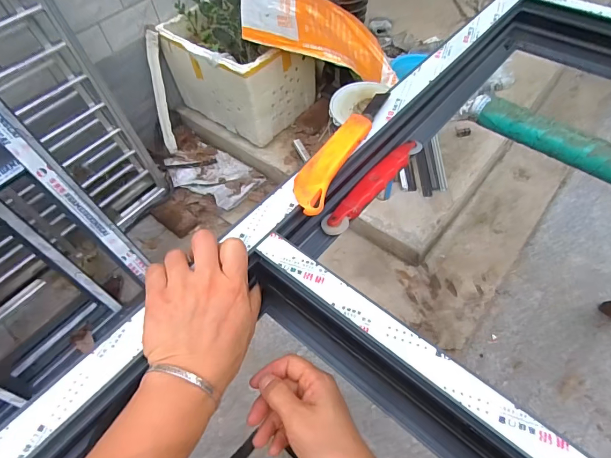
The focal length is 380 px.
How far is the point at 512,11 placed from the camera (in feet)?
2.086

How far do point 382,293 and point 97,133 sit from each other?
4.357ft

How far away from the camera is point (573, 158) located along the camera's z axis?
545 millimetres

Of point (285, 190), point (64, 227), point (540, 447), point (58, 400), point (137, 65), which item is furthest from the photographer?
point (137, 65)

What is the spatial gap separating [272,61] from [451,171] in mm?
905

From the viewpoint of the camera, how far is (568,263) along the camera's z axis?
5.132 feet

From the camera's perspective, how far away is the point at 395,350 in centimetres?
30.3

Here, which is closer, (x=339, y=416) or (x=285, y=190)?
(x=339, y=416)

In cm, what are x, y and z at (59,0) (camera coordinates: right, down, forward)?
(-88.9, -82.6, 142.6)

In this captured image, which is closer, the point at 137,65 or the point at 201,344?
the point at 201,344

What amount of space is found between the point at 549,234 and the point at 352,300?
1.659 meters

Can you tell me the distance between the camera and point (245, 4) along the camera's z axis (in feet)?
5.197

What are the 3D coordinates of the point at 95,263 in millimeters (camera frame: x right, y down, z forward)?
(-906, 151, 1701)

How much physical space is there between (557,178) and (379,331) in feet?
6.082

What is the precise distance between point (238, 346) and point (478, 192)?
1.690 meters

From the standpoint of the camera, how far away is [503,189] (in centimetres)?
177.7

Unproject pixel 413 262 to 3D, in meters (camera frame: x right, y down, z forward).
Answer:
(0.429, 0.133, 1.496)

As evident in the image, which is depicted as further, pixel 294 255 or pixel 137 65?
pixel 137 65

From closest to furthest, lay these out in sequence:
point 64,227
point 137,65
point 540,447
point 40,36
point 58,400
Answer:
point 540,447 → point 58,400 → point 40,36 → point 64,227 → point 137,65

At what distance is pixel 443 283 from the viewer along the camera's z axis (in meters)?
1.511

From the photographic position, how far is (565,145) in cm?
54.7

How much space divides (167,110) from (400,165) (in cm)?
167.6

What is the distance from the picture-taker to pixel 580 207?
1667 mm
